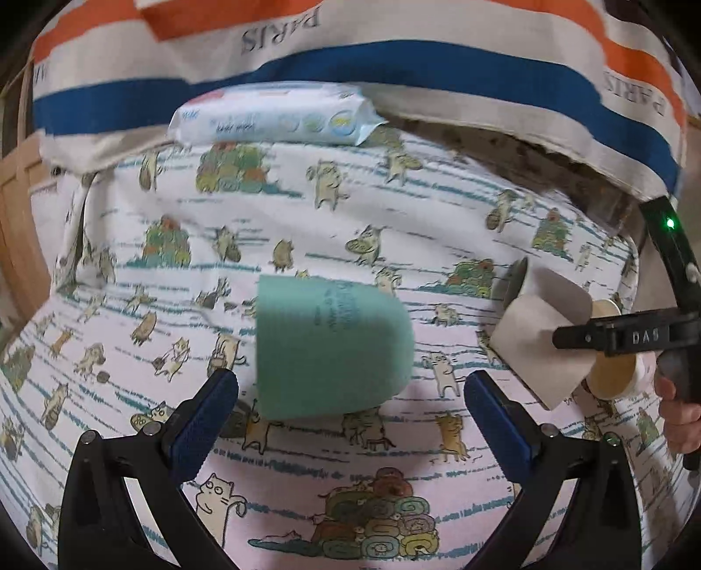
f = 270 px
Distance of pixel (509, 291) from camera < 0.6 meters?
yes
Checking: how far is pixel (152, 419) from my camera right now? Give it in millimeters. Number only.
143
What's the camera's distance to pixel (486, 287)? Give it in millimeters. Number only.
331
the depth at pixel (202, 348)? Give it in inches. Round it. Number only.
8
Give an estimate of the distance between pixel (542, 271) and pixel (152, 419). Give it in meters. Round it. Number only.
0.41
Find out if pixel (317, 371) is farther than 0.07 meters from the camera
yes
